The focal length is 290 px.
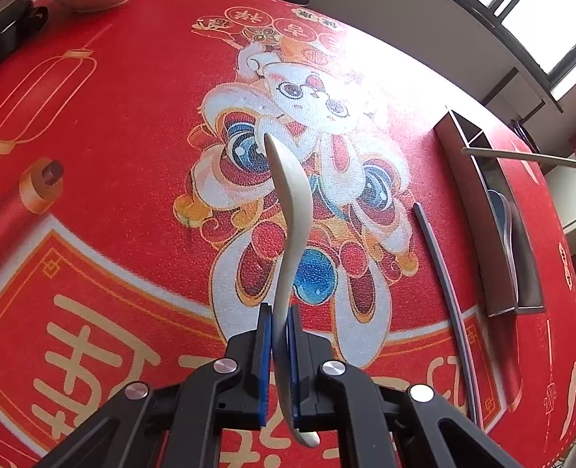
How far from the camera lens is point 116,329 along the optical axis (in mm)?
133

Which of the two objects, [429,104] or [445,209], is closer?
[445,209]

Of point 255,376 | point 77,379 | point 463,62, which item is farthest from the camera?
point 463,62

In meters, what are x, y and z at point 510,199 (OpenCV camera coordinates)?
(0.298, -0.047, 0.298)

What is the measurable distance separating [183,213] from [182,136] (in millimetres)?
69

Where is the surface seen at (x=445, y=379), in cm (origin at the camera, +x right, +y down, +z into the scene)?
(13.2, 12.0, 19.0)

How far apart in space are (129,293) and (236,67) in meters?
0.242

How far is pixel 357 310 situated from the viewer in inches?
7.49

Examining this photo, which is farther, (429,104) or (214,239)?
(429,104)

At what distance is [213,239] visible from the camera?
177mm

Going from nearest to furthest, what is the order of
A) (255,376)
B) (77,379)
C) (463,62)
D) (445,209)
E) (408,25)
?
1. (255,376)
2. (77,379)
3. (445,209)
4. (408,25)
5. (463,62)

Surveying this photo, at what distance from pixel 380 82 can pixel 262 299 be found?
34.9 centimetres

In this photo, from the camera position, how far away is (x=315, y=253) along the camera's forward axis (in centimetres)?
19.8

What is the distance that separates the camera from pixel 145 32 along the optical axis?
249 millimetres

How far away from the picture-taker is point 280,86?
27.0cm

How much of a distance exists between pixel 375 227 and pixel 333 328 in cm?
9.3

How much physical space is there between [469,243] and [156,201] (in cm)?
30.3

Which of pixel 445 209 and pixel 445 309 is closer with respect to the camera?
pixel 445 309

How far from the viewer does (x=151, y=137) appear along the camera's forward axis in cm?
19.2

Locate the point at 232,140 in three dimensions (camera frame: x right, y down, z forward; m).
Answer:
(-0.043, -0.074, 0.216)

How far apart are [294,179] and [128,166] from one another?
0.128m

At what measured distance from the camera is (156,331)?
0.464 feet

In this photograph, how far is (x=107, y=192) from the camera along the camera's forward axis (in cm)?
16.3
